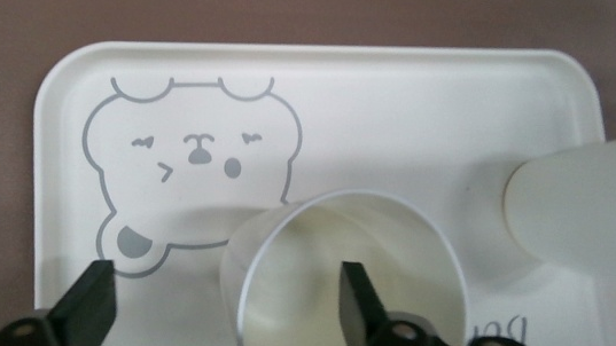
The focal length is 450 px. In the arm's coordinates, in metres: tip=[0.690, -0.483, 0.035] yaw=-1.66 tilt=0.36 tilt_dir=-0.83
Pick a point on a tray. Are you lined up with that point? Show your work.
Tray: at (366, 108)
Spot straight below the gripper: (226, 291)
Gap right in the image ≈ 0.080 m
Gap up in the image ≈ 0.080 m
Image right, in the arm's axes = (cos(yaw), sin(yaw)) = (cos(-1.66), sin(-1.66)) = (-0.089, -0.996)
Image up, in the arm's axes = (-sin(yaw), cos(yaw)) = (0.996, -0.089)
Move = gap right × image right + gap up × image up = 0.080 × (-0.089, -0.996) + 0.080 × (0.996, -0.089) = (0.073, -0.087) m
Target = tip + move = (0.690, -0.483) + (0.073, -0.087) = (0.763, -0.570) m
Length of the move = √(0.073² + (-0.087)²) = 0.114 m
Lined up (within 0.02 m)? 0.114 ≥ 0.02, so no
